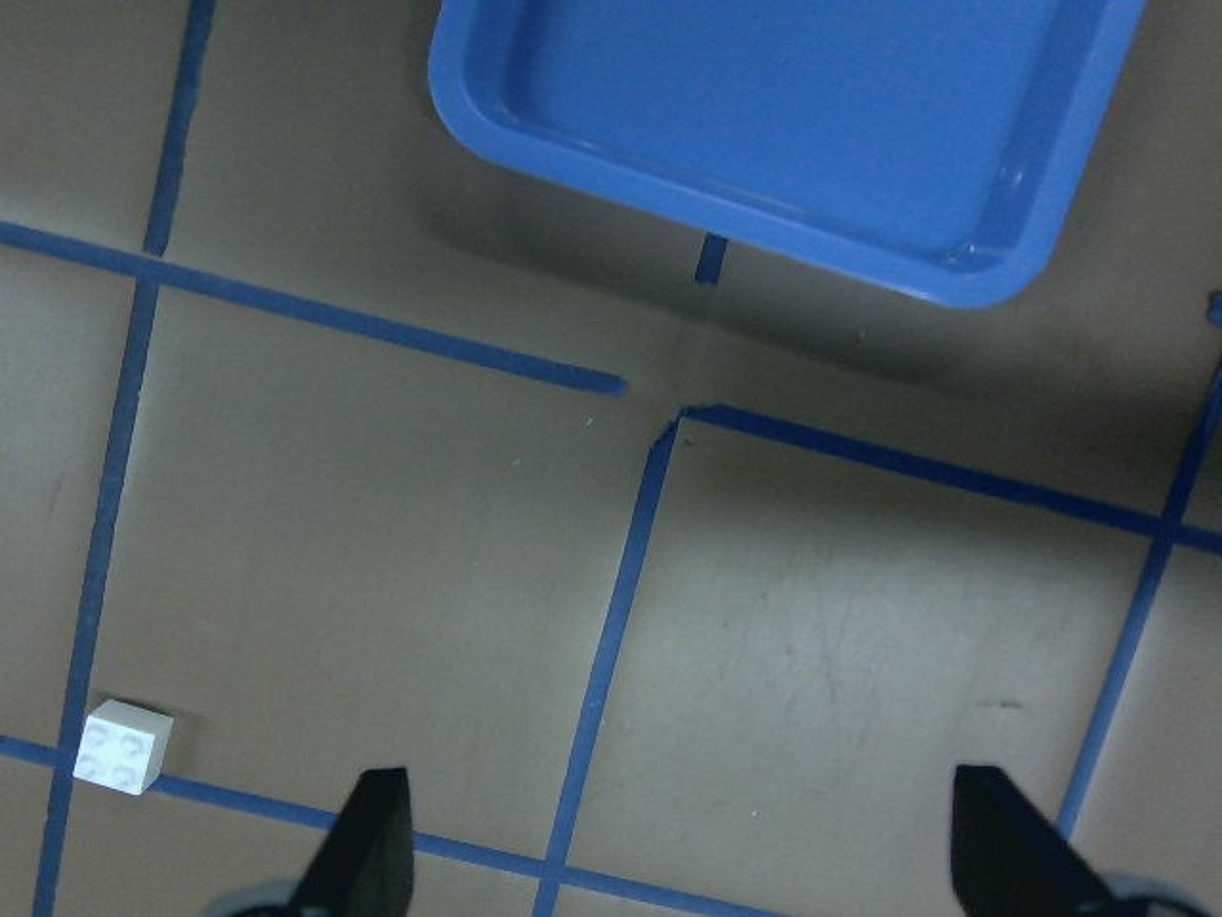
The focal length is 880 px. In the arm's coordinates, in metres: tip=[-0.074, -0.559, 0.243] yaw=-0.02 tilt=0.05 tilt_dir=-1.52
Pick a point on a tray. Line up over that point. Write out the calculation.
Tray: at (898, 144)
Spot straight below the gripper: (641, 504)
Error right in the picture ≈ 0.114 m
Error up in the picture ≈ 0.159 m
Picture right, in the arm's axes = (cos(yaw), sin(yaw)) = (cos(-0.02), sin(-0.02)) = (1.000, -0.020)
Picture up, in the arm's axes = (-sin(yaw), cos(yaw)) = (0.020, 1.000)
Move = error right × picture right + error up × picture up = 0.114 × (1.000, -0.020) + 0.159 × (0.020, 1.000) = (0.117, 0.157) m
Target = tip + move = (-0.074, -0.559) + (0.117, 0.157) = (0.043, -0.402) m
Length of the move = √(0.117² + 0.157²) = 0.196 m
Lined up already (within 0.02 m)? 0.196 ≥ 0.02, so no
